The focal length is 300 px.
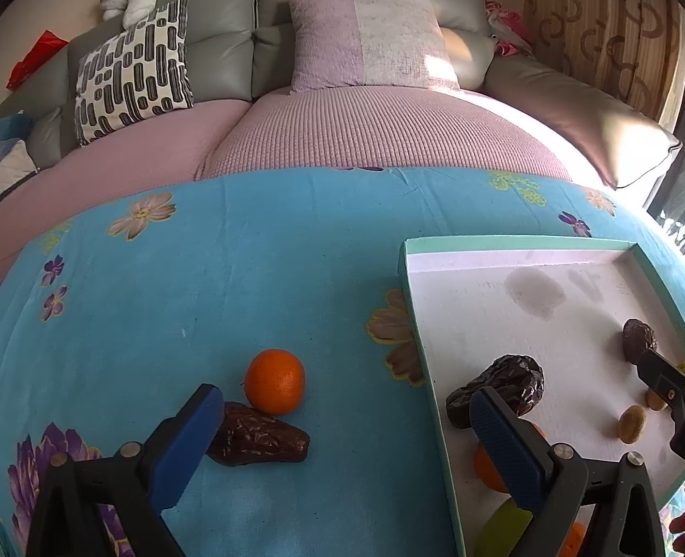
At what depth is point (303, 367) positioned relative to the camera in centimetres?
15.3

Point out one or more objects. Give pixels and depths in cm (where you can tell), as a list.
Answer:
- dark wrinkled date [261,440]: 11.8 cm
- green fruit [504,534]
- blue flowered cloth [242,273]: 21.7 cm

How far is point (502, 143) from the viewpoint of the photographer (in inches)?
15.62

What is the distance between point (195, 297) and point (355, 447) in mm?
153

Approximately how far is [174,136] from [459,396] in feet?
2.034

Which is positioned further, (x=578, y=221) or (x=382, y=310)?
(x=578, y=221)

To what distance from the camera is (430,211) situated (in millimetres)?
264

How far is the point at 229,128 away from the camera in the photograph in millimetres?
569

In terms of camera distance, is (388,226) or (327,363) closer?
(327,363)

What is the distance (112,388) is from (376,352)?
0.185 metres

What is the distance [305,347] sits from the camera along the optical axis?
178mm

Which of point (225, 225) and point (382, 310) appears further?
point (225, 225)

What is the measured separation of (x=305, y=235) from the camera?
9.56 inches

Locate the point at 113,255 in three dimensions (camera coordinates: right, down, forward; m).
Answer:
(-0.231, -0.028, 0.235)

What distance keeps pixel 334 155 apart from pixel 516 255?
25.5 cm

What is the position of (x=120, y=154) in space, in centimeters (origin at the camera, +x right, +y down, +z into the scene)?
(-44.2, -25.9, 43.4)

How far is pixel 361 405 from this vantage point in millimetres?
153

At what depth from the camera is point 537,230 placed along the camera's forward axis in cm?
25.3
